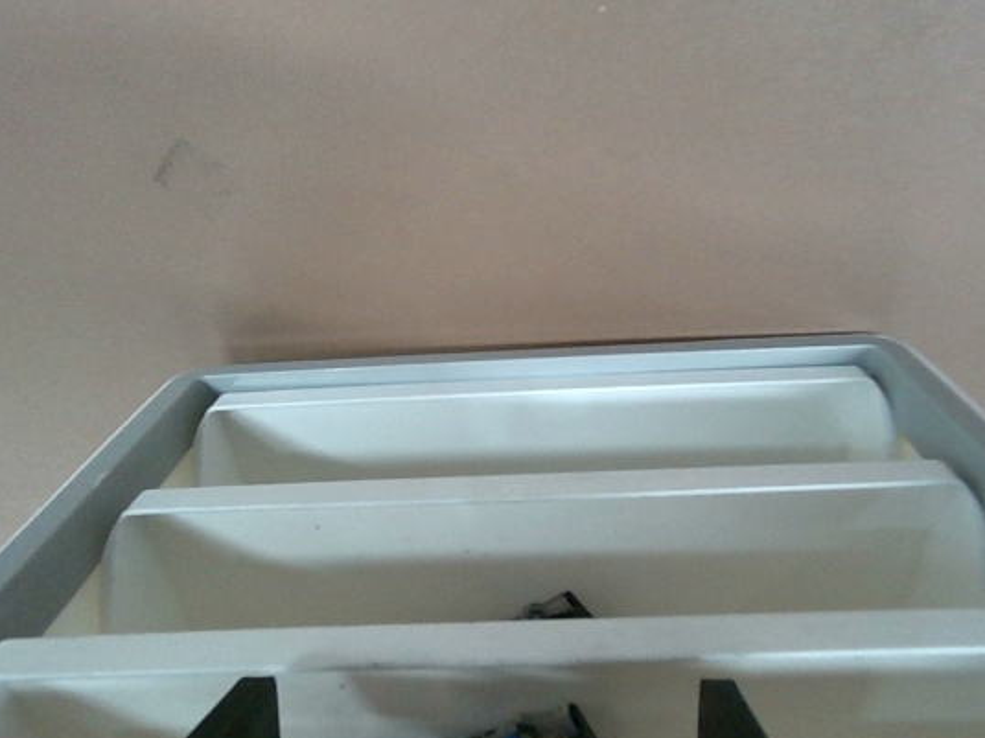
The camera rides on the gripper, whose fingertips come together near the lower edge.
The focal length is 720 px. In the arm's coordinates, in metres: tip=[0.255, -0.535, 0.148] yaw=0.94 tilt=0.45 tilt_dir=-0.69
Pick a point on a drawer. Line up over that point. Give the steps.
Drawer: pixel (549, 646)
Where the gripper would land: (489, 717)
Gap right in the image ≈ 0.014 m
Gap up in the image ≈ 0.021 m
Image right, in the arm's axes = (cos(yaw), sin(yaw)) = (cos(0.94), sin(0.94)) = (0.590, 0.808)
Image up, in the arm's axes = (-sin(yaw), cos(yaw)) = (-0.808, 0.590)
Move = gap right × image right + gap up × image up = 0.014 × (0.590, 0.808) + 0.021 × (-0.808, 0.590) = (-0.009, 0.024) m
Goal = tip + move = (0.255, -0.535) + (-0.009, 0.024) = (0.246, -0.511) m
Length of the move = √((-0.009)² + 0.024²) = 0.026 m
Lined up to begin with (within 0.02 m)? 0.026 ≥ 0.02, so no
